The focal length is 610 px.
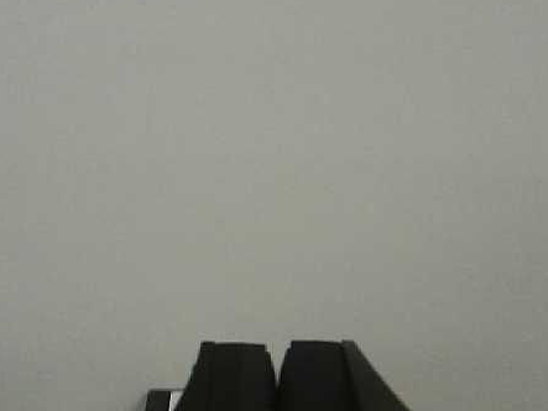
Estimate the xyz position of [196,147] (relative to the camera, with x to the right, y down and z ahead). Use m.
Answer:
(-0.096, -0.071, 0.755)

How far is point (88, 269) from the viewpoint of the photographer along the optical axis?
0.77 meters

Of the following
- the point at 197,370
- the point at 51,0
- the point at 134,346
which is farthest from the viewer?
the point at 134,346

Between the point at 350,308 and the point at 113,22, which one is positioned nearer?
the point at 113,22

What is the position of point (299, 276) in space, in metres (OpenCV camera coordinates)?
(0.034, 0.093, 0.792)

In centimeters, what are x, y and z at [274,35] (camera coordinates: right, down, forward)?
(0.0, -20.4, 73.9)

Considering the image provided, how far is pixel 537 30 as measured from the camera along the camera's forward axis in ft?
2.48

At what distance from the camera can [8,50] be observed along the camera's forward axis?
72.5 centimetres

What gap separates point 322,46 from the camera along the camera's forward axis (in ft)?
2.44

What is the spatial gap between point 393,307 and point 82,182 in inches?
16.94

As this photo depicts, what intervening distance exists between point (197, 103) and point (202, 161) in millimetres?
71

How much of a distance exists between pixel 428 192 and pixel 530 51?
209mm

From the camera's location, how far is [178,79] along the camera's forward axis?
0.74 metres

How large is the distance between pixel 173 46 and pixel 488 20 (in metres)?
0.38

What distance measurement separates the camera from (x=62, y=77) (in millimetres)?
733

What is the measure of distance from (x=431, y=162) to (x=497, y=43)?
0.533 ft

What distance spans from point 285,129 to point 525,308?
1.315 ft

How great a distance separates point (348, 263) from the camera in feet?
2.60

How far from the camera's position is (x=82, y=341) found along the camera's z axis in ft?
2.60

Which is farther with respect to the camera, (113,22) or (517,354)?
(517,354)

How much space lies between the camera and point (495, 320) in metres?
0.82

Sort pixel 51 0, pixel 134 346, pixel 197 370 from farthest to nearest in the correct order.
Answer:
1. pixel 134 346
2. pixel 51 0
3. pixel 197 370
